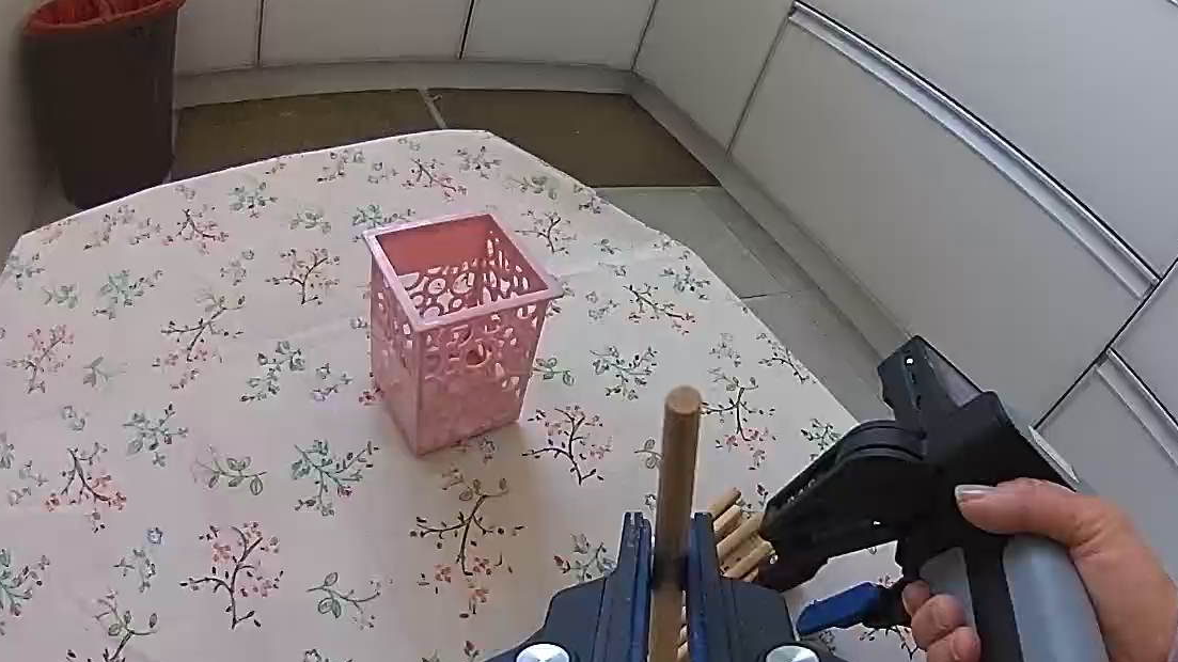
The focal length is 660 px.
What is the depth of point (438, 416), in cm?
32.5
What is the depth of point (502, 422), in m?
0.370
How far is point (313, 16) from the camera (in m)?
0.915
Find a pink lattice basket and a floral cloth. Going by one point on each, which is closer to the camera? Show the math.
Pink lattice basket: pixel (473, 314), depth ~ 28.6 cm
Floral cloth: pixel (183, 531), depth ~ 25.2 cm
Depths: 25.2 < 28.6
Closer to the camera: floral cloth
